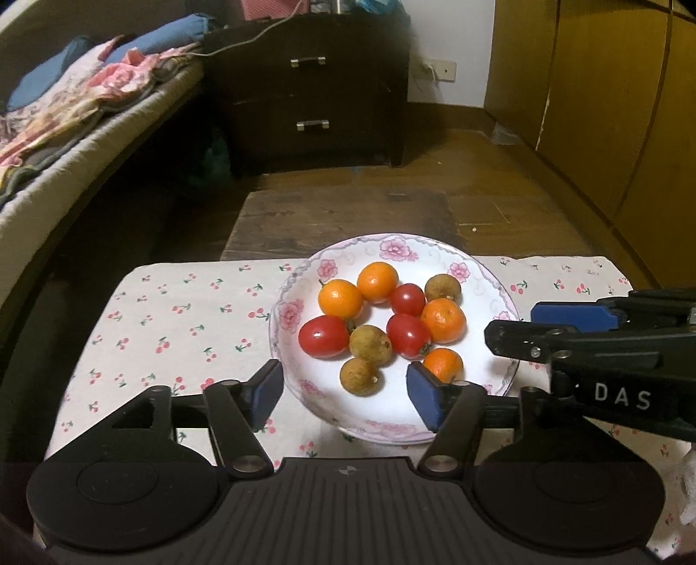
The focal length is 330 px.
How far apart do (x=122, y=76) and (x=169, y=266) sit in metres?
0.467

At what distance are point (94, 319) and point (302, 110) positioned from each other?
77.6cm

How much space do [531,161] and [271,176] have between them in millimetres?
881

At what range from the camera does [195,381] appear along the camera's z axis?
0.757ft

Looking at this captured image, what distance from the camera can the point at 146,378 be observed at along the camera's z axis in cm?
22.8

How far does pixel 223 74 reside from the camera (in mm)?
702

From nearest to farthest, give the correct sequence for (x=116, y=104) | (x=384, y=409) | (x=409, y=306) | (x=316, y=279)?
(x=384, y=409) < (x=409, y=306) < (x=316, y=279) < (x=116, y=104)

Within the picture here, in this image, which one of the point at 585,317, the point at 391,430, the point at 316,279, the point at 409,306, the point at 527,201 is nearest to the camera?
the point at 585,317

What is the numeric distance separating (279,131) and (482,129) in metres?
0.904

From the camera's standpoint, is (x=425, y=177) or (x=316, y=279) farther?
(x=425, y=177)

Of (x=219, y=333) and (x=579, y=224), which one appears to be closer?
(x=219, y=333)

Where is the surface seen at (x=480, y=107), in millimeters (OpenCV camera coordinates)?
(584, -810, 1163)

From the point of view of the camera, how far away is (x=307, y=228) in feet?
1.226

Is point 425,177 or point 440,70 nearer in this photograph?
point 425,177

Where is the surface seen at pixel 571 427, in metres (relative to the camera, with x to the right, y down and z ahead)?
(0.057, 0.034, 0.063)

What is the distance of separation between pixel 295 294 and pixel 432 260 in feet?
0.408

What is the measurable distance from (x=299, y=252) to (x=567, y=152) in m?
0.871

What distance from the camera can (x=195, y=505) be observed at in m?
0.044

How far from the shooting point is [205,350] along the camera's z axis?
9.87 inches

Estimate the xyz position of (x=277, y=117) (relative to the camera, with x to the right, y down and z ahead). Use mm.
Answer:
(-202, -508, 829)

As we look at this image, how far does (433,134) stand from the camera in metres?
1.187

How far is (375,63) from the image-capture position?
0.728m

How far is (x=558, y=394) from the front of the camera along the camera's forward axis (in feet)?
0.308
